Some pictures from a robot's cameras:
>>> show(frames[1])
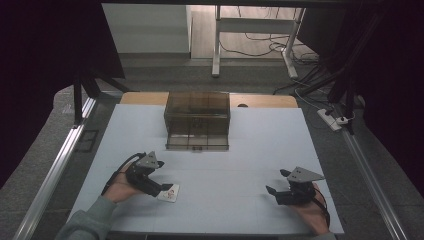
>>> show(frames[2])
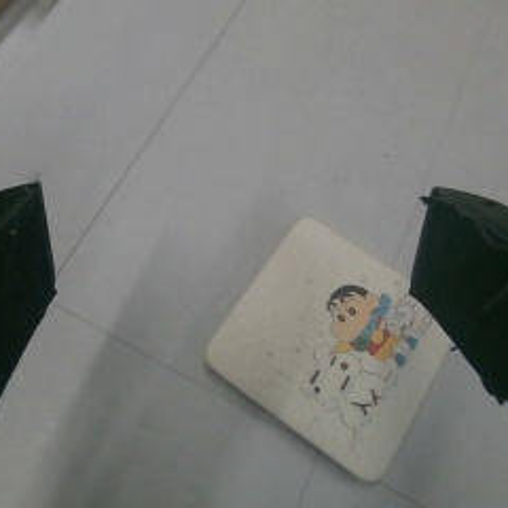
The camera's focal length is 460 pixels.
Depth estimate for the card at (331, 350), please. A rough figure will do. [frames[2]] 14cm
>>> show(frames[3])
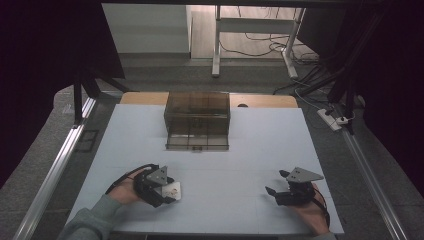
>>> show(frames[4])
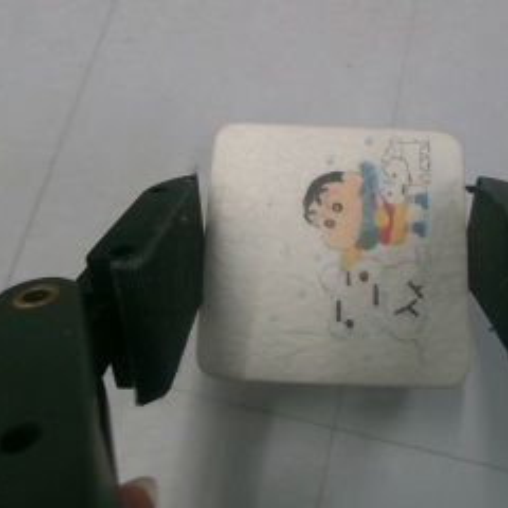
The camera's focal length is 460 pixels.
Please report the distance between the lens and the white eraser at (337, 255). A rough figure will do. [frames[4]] 10cm
